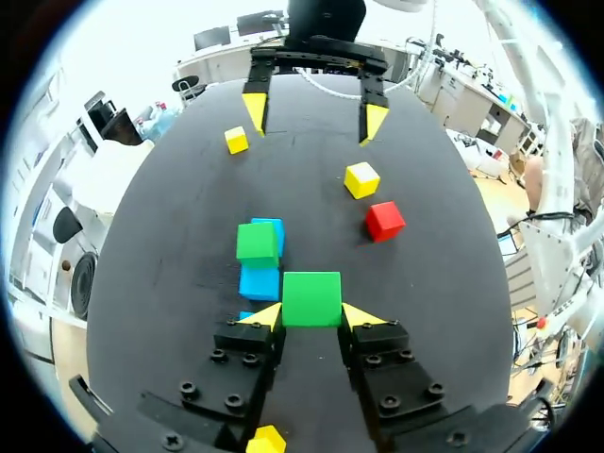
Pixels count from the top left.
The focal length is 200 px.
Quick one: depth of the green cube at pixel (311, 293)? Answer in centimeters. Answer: 10.4 cm
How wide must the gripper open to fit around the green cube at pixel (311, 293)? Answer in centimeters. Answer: 3.1 cm
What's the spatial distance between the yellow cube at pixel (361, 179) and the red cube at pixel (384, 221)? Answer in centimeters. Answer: 5.9 cm
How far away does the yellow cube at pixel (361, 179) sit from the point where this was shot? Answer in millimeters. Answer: 222 mm
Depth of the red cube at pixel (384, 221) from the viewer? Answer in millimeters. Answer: 197 mm
